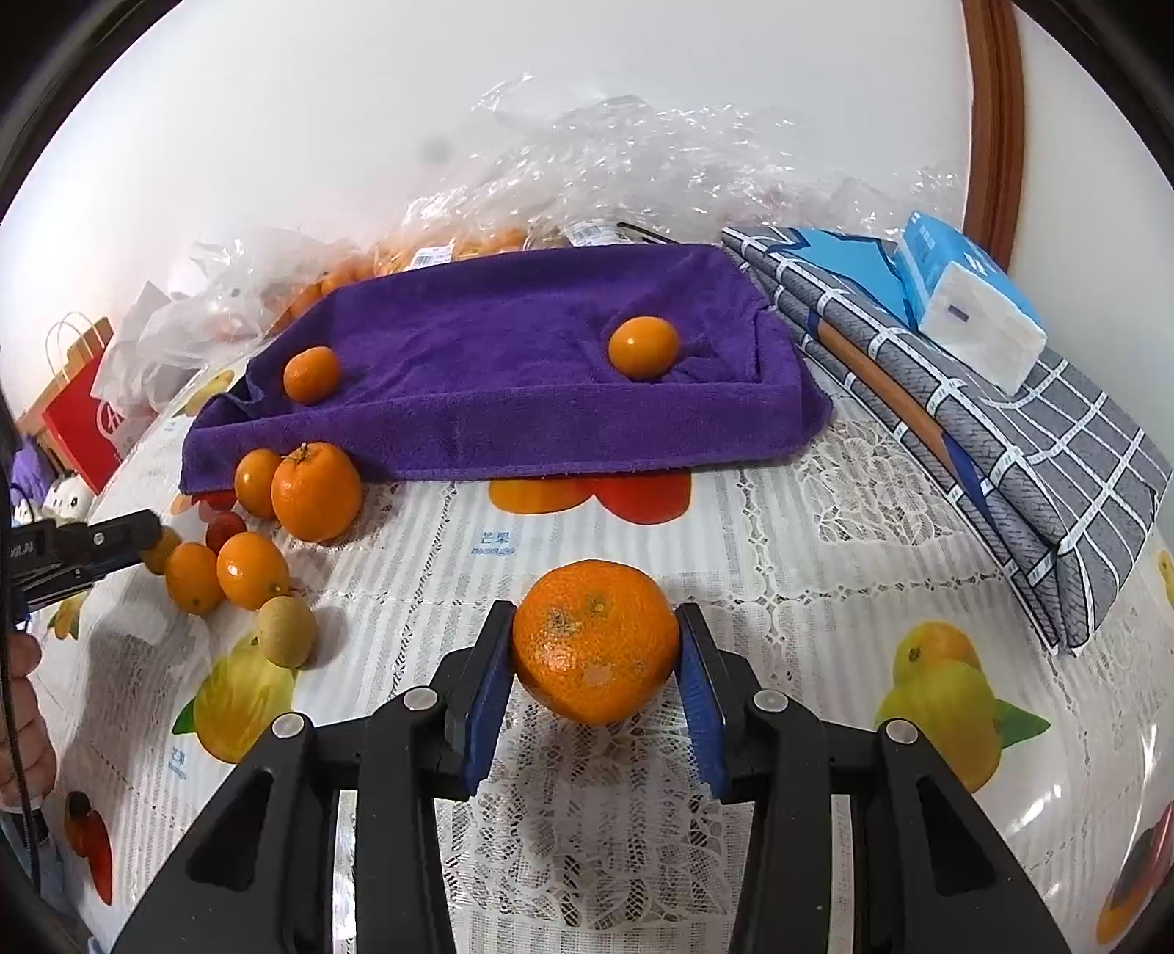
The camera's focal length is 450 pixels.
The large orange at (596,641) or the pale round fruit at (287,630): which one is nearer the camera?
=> The large orange.
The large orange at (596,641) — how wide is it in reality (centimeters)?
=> 3.9 centimeters.
